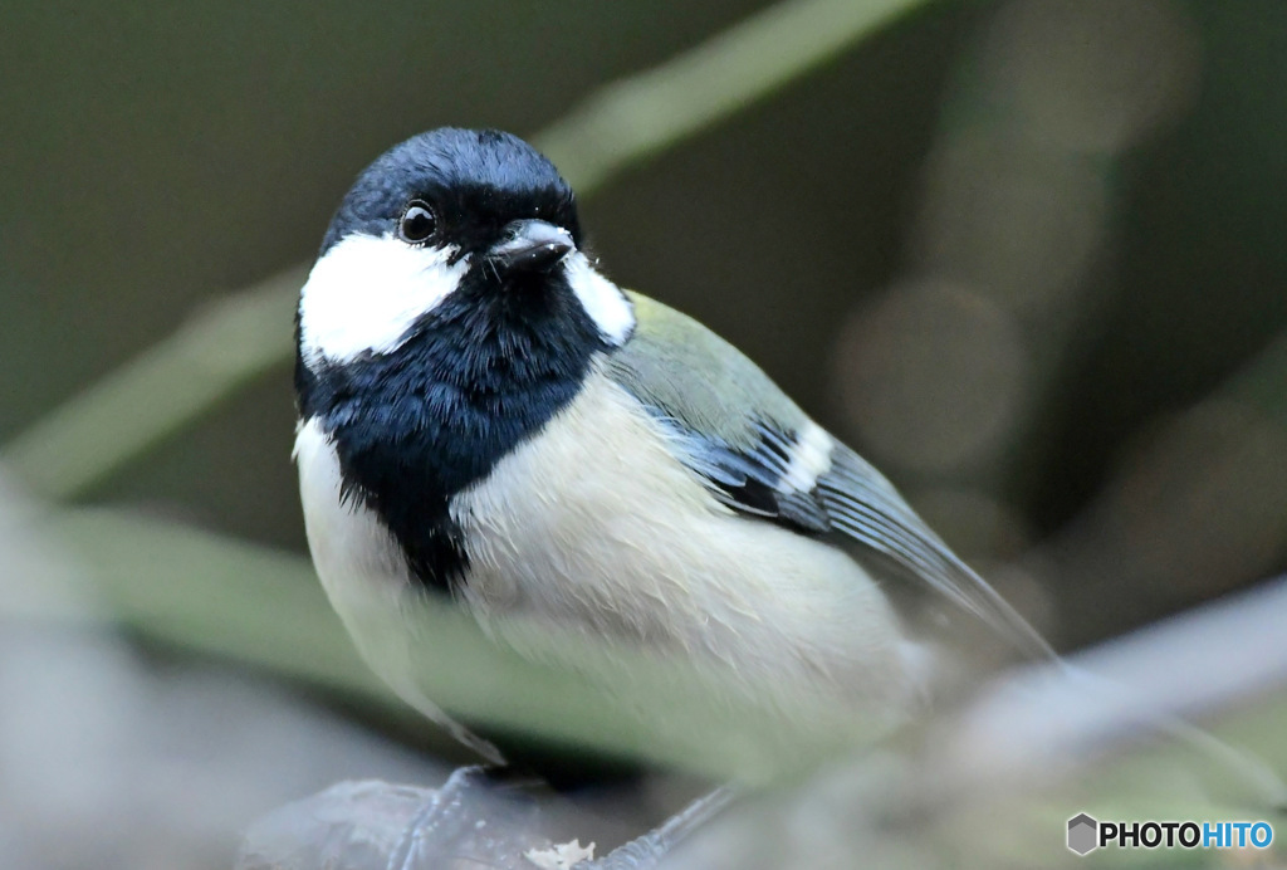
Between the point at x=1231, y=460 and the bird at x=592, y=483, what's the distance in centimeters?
10.6
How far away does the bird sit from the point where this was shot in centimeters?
16.1
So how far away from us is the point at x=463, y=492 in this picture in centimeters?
15.8
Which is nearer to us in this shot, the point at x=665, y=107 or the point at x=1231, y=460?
point at x=665, y=107
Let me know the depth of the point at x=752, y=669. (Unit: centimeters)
16.5
